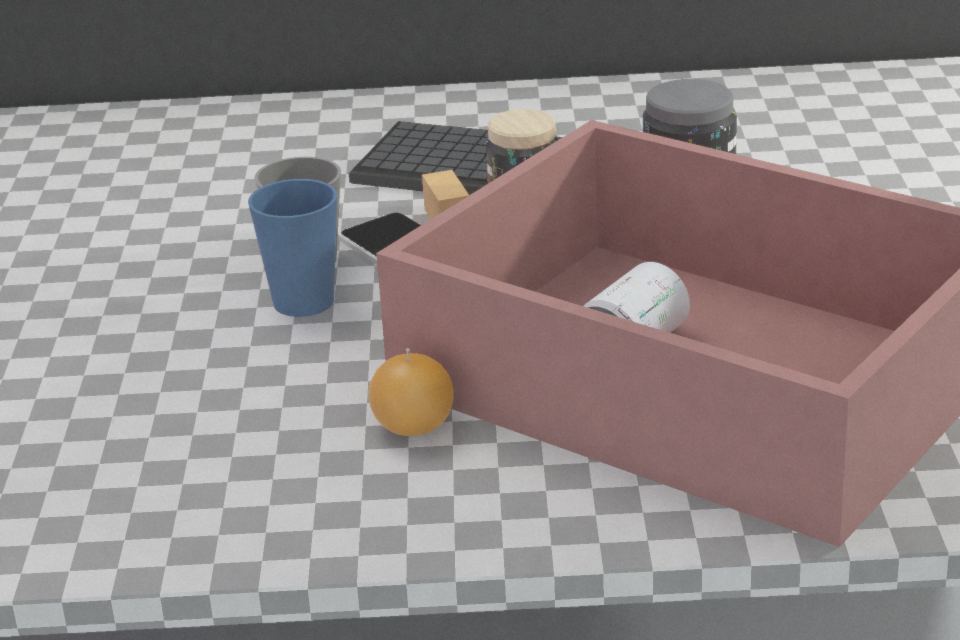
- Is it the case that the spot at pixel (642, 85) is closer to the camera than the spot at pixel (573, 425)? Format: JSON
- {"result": false}
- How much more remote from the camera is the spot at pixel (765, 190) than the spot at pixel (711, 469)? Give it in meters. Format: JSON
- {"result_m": 0.22}
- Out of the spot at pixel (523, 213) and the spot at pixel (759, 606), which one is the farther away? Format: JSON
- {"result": "spot at pixel (759, 606)"}
